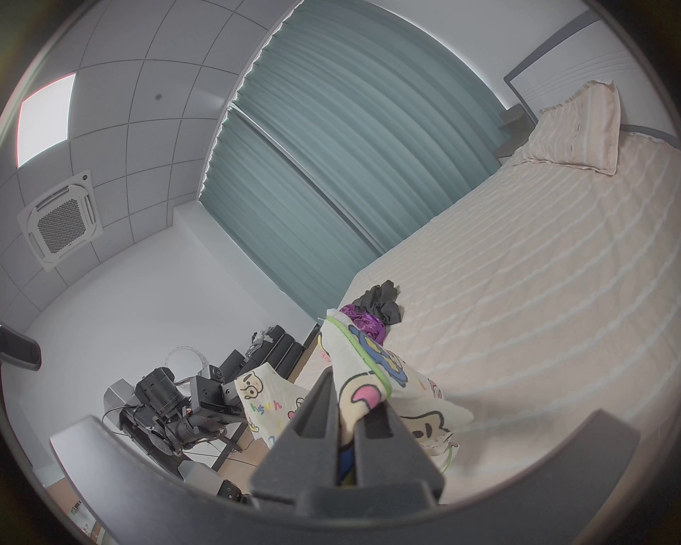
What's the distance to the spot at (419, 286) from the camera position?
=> 72cm.
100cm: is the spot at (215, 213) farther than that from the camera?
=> Yes.
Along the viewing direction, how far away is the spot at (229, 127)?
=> 163cm.
